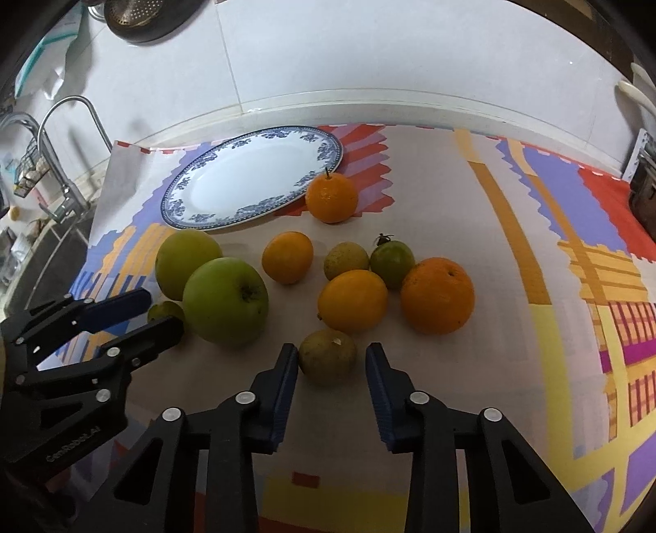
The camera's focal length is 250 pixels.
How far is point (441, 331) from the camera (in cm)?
12.0
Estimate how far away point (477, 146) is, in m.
0.26
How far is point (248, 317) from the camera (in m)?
0.12
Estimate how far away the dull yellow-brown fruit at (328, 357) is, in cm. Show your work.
Actual size ≈ 2.7 cm
Edges: (315, 331), (340, 381)
Apparent size = √((340 − 315)² + (381 − 331)²) = 56 px
Depth = focal length × actual size ÷ apparent size = 250 × 2.7 ÷ 56 = 12.1 cm
